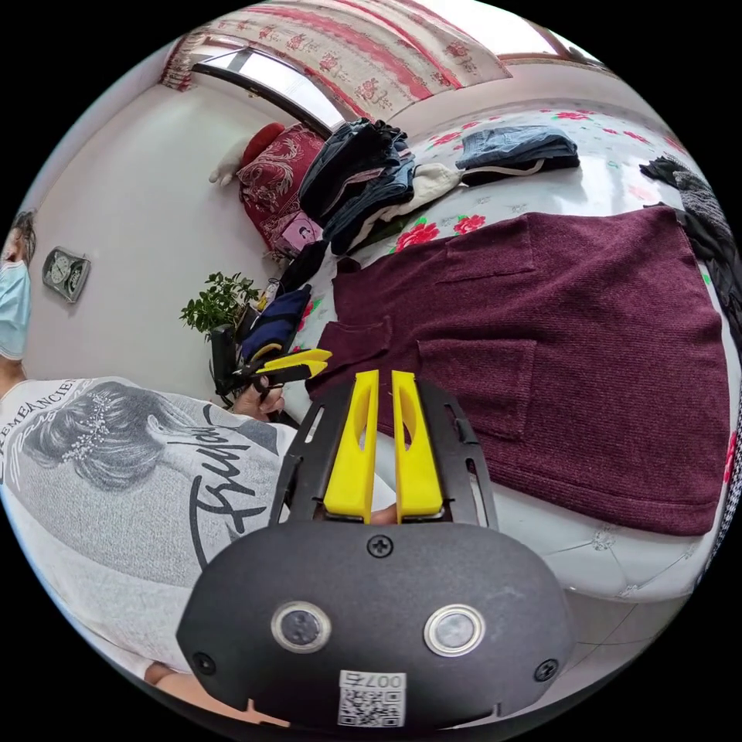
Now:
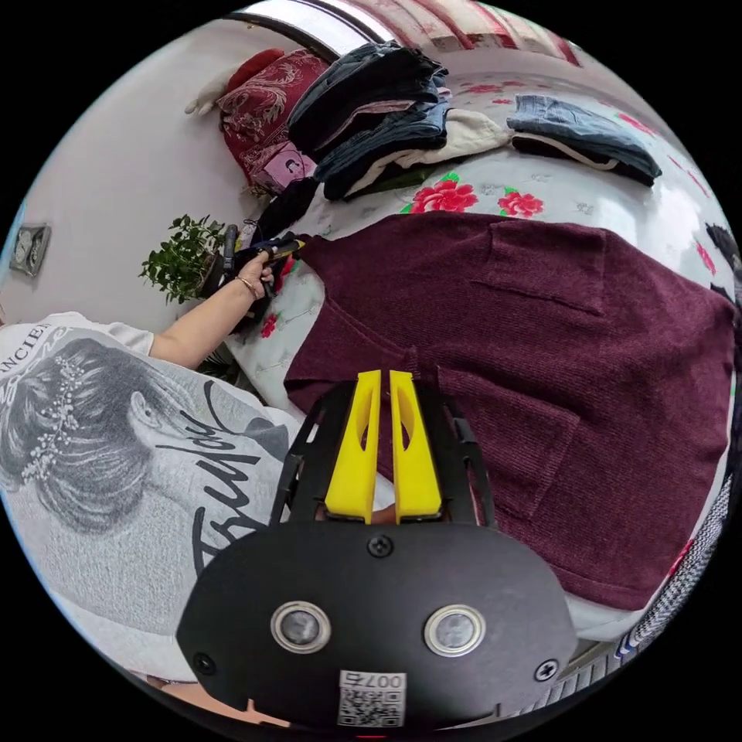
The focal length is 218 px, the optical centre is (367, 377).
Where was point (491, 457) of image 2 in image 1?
[468, 390]
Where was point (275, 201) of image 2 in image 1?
[293, 263]
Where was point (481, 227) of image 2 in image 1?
[440, 247]
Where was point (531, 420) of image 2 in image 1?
[493, 355]
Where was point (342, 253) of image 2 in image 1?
[347, 289]
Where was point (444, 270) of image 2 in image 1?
[417, 282]
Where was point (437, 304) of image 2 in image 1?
[415, 304]
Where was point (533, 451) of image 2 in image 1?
[503, 377]
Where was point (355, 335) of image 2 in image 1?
[359, 339]
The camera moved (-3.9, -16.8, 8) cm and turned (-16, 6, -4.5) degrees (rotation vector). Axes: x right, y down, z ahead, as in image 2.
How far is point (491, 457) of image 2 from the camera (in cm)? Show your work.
In image 1: (468, 390)
Lens distortion: too large to triangulate
Depth by eye: about 25.3 cm
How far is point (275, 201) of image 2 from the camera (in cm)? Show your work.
In image 1: (293, 263)
Lens distortion: too large to triangulate
Depth by eye: about 87.4 cm
